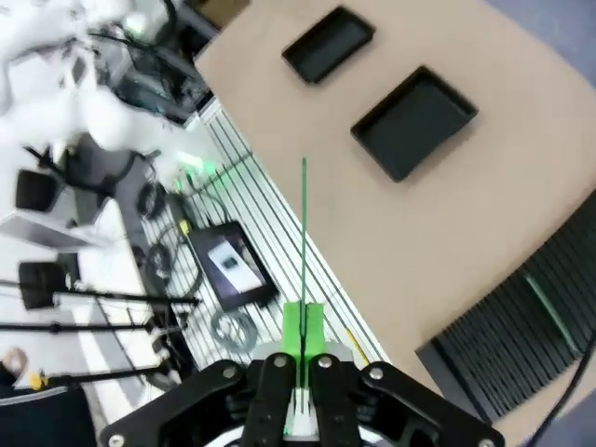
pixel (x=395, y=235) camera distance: 54.2cm
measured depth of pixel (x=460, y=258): 48.2cm
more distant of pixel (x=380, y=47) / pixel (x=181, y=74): Pixel (x=181, y=74)
